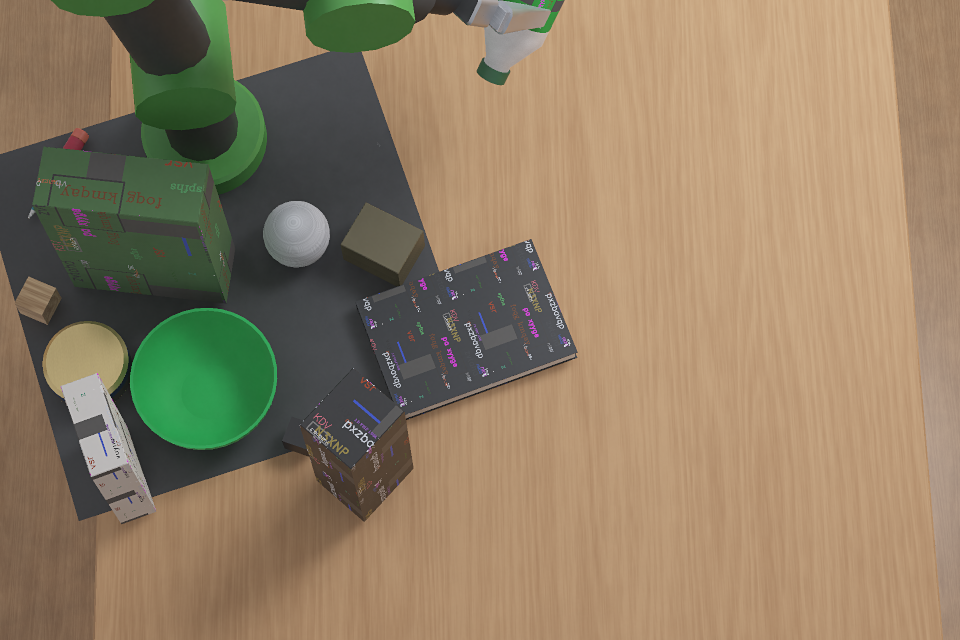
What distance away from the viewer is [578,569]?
2.34m

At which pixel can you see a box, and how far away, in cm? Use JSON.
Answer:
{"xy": [135, 224], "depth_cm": 224.3}

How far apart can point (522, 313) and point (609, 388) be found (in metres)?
0.11

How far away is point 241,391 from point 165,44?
0.39 meters

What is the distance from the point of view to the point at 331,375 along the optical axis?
2.41 meters

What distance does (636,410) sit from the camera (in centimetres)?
239.0

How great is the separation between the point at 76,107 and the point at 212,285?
1.05 metres

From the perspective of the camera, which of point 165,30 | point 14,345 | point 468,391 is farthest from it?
point 14,345

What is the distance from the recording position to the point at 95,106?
3353mm

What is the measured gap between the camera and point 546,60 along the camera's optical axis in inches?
98.99

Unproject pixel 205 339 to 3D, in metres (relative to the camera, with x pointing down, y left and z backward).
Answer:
(0.019, 0.274, -2.405)

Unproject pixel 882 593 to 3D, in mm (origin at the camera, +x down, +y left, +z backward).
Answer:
(264, -388, -2327)

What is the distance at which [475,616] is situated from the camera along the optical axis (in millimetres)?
2326

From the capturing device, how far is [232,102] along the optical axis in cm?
228.6

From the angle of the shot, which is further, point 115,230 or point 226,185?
point 226,185

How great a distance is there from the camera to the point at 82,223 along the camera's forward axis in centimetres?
225.8

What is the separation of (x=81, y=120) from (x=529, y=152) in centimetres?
106.0

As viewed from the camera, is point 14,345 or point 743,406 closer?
point 743,406
